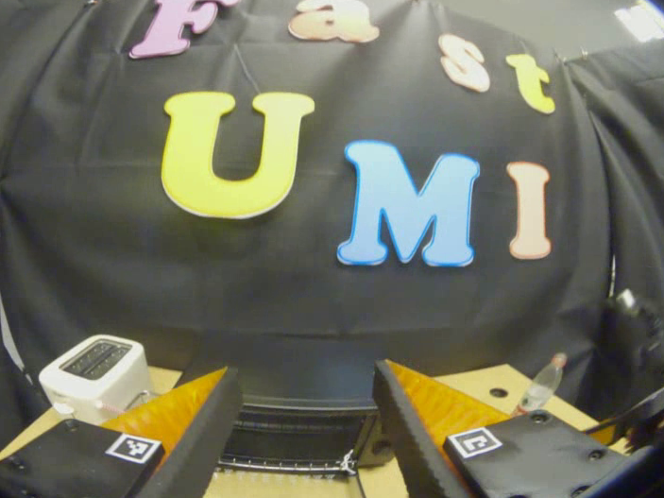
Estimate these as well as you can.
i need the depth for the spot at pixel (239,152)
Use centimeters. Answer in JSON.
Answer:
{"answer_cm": 61.7}
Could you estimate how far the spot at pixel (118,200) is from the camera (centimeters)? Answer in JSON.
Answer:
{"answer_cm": 56.2}
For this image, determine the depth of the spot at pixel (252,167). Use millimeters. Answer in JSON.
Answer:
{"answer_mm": 629}
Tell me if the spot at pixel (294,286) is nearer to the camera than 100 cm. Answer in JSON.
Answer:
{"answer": true}
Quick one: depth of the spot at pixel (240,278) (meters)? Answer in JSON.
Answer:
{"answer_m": 0.637}
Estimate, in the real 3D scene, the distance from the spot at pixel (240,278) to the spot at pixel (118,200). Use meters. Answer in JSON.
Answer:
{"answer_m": 0.358}
